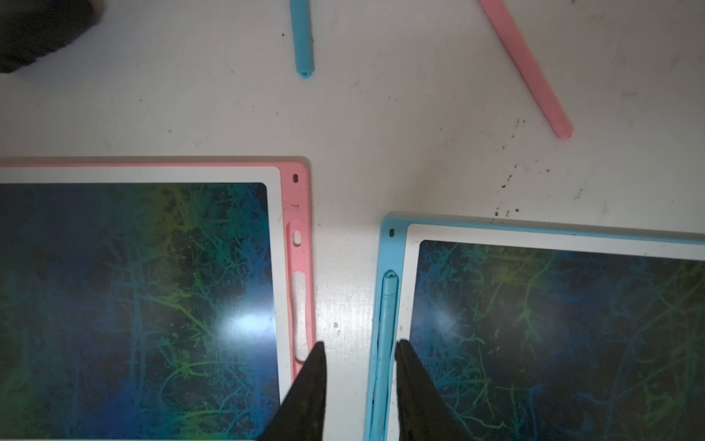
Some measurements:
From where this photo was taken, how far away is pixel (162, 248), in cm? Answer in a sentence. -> The camera is separated from pixel (162, 248) by 15.3 centimeters.
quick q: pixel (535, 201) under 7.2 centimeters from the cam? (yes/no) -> No
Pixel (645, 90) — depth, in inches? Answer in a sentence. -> The distance from the camera to pixel (645, 90) is 5.7 inches.
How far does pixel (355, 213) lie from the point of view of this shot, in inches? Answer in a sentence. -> Seen from the camera, pixel (355, 213) lies at a depth of 6.0 inches.
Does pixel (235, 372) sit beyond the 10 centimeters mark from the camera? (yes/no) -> Yes
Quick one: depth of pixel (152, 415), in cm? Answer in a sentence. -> Pixel (152, 415) is at a depth of 16.8 centimeters.
